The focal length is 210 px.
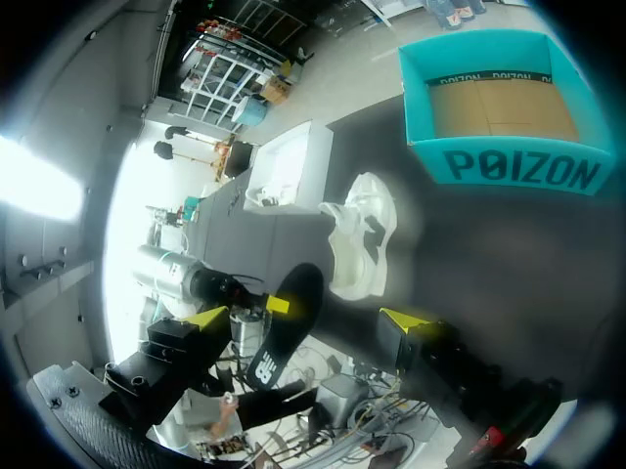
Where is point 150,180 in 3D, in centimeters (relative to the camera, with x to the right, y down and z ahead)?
(-334.2, -118.5, 336.9)

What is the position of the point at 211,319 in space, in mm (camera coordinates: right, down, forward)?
(-46, 41, 86)

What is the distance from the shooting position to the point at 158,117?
3278 mm

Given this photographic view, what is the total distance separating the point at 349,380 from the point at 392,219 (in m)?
1.148

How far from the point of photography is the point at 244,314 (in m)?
2.151

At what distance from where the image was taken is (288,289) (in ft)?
1.214

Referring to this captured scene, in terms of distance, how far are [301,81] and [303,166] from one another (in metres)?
2.921

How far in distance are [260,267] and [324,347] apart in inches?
40.18

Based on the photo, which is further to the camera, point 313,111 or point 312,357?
point 313,111

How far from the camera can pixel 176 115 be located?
3529 mm

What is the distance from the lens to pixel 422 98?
0.318 metres

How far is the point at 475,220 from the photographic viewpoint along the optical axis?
28.6cm

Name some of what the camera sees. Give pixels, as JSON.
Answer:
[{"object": "shoebox", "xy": [499, 166]}]

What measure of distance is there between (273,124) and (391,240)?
3.119 metres

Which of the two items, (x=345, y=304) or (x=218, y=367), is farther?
(x=218, y=367)

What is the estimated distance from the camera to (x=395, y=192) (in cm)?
43.4

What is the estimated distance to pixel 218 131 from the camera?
419.3 cm
